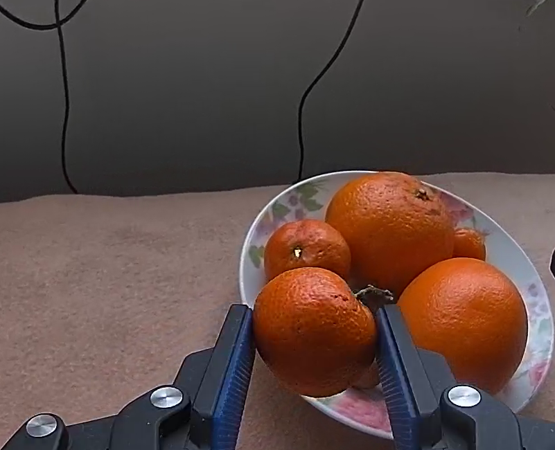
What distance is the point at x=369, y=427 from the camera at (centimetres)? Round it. 15 centimetres.
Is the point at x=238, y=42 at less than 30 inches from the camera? Yes.
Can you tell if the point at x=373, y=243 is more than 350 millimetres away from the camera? No.
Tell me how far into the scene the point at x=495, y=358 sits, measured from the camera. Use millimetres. 148 millimetres.
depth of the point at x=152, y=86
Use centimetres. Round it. 36 centimetres.
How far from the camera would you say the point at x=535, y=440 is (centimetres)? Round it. 6 centimetres.
